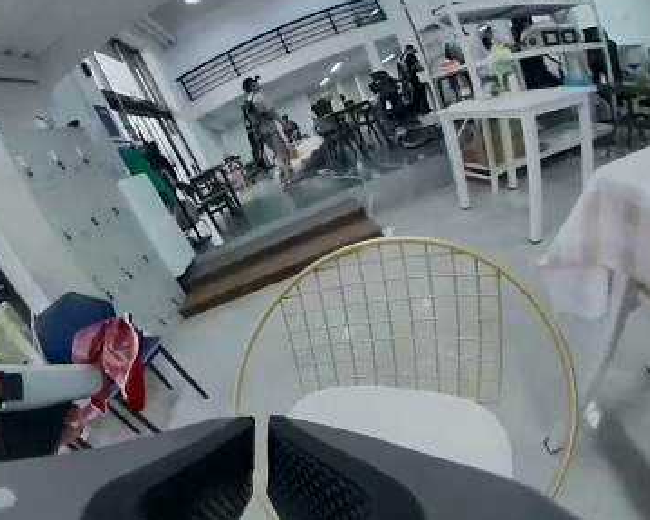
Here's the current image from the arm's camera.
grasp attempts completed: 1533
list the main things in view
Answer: chairs, tables, lockers, steps, shelves, railing, people
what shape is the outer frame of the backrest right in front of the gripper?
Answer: a rounded arch
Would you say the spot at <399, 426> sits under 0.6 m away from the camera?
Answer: Yes
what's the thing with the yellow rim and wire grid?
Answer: It's a chair with a wire mesh back.
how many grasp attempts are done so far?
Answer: 1533 grasp attempts have been completed.
